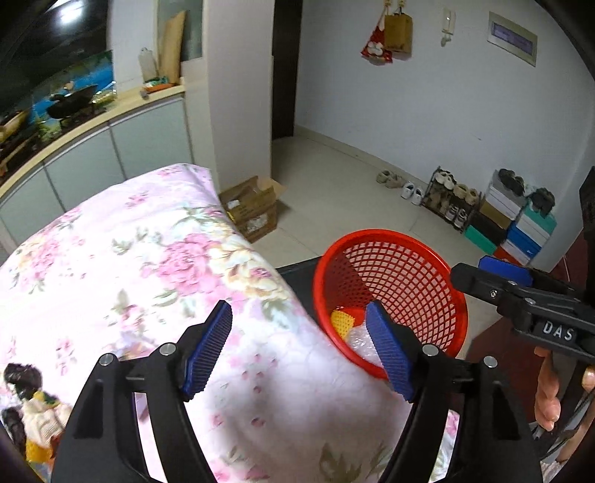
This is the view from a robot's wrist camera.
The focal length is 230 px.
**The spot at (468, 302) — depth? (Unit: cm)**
97.1 cm

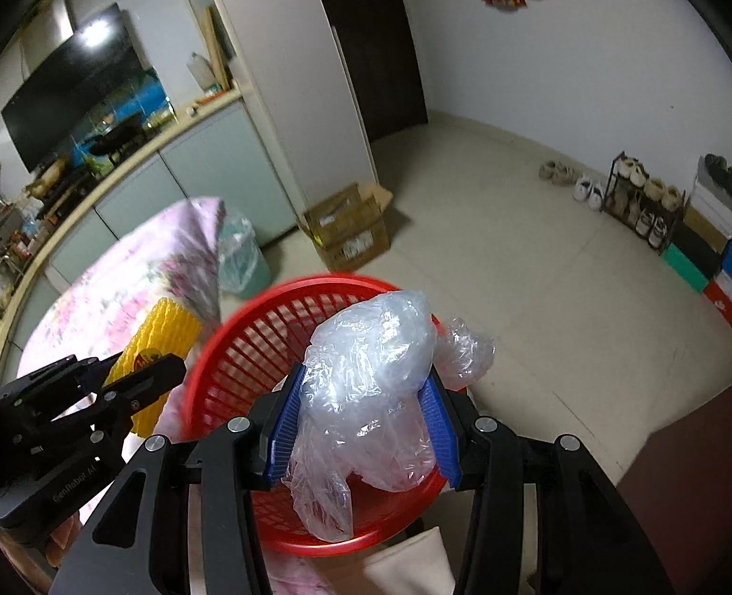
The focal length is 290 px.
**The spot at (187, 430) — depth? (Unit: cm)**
16.9 cm

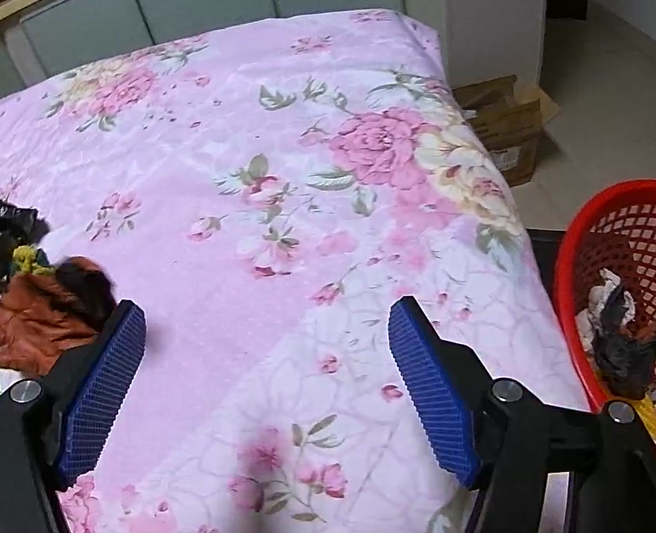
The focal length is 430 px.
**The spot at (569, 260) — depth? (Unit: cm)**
22.5 cm

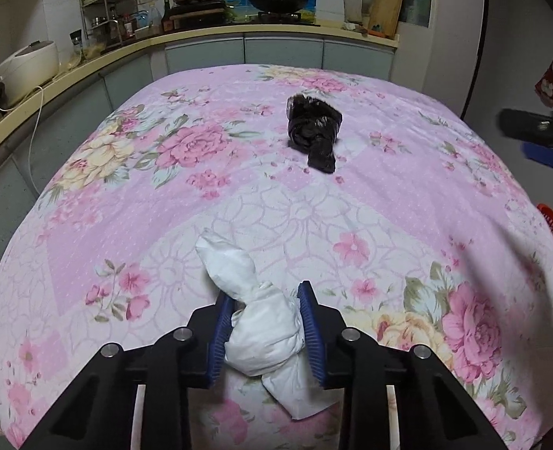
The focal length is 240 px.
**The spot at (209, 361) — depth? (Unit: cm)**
6.6 cm

